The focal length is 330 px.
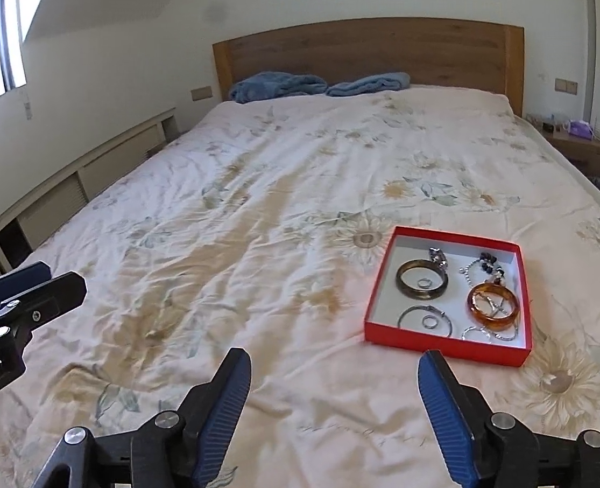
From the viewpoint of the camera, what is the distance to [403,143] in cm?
98.3

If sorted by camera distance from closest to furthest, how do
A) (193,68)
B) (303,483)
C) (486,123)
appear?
(303,483)
(486,123)
(193,68)

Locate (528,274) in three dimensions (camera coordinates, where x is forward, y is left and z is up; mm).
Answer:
(412, -342, -40)

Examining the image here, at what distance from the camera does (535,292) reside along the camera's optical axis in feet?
1.257

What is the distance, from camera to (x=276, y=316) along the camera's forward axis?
0.453 m

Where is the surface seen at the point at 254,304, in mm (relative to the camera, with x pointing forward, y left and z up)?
(485, 69, -88)

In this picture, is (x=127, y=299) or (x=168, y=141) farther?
(x=168, y=141)

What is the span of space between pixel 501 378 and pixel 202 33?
93.80 inches

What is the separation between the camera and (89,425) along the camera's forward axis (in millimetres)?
310

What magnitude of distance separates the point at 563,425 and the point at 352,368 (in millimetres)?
258

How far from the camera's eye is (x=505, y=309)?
1.261ft

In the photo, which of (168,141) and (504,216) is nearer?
(504,216)

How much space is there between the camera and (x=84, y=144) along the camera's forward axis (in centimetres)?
152.1

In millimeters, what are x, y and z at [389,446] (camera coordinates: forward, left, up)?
(269, -83, -195)

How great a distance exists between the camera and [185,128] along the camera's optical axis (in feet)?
7.591

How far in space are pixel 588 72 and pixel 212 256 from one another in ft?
7.398

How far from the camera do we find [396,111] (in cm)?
127.1

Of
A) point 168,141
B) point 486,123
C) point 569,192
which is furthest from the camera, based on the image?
point 168,141

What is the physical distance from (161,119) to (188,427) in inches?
97.38

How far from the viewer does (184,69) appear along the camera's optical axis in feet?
6.650

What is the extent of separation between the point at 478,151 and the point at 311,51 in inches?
50.83

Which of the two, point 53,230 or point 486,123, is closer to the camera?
point 486,123

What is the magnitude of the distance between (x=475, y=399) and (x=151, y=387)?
16.20 inches
